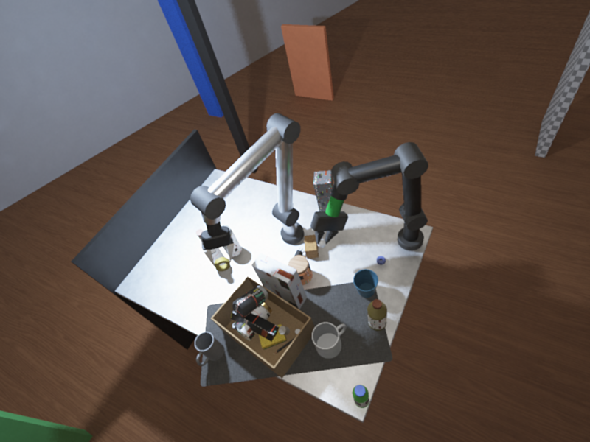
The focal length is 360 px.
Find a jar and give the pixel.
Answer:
[302, 268]

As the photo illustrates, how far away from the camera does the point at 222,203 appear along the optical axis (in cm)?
111.5

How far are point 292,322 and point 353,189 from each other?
1.769 feet

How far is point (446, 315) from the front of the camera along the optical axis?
2006 mm

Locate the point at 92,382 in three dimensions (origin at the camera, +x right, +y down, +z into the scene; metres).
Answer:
(-1.221, 0.976, 2.157)

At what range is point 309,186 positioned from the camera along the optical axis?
280.4 cm

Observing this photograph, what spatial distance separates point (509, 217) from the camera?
90.73 inches

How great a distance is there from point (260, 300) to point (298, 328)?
0.181 meters

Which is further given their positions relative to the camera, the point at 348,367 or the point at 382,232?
the point at 382,232

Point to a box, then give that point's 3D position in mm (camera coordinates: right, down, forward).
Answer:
(279, 279), at (-51, 197, 1200)

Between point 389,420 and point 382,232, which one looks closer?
point 382,232

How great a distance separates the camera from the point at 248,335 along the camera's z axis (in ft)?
4.135

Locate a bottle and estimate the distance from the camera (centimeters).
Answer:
(377,314), 116.1 centimeters

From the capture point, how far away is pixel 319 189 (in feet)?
4.822

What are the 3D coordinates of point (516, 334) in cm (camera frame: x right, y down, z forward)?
(116.5, 59.5, 188.1)

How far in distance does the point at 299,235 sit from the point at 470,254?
126.6 cm

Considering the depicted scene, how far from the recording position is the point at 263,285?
136.7 cm

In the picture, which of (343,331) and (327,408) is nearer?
(343,331)

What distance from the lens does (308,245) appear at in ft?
4.771

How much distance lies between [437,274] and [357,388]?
1327mm
